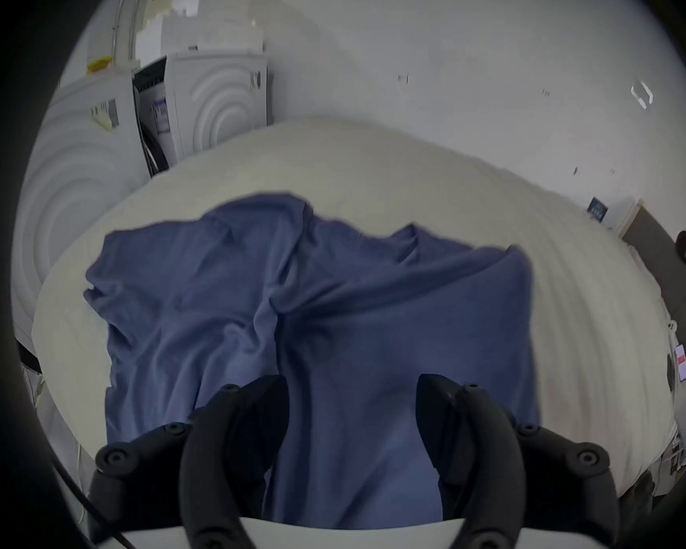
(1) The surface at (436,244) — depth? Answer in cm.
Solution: About 25.8 cm.
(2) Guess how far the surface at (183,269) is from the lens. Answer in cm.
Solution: It's roughly 20.1 cm from the lens.
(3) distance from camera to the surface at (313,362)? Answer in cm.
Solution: The depth is 15.4 cm.
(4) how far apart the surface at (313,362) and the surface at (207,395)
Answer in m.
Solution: Around 0.085 m, point to point.
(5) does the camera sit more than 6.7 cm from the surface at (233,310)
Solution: Yes.
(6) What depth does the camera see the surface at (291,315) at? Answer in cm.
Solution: It's 16.8 cm away.
